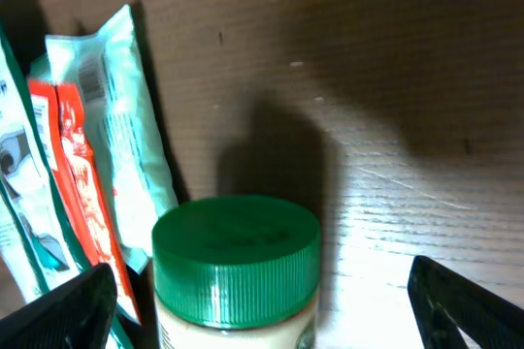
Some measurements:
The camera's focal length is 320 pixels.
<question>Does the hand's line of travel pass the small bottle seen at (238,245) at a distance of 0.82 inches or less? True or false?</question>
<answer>true</answer>
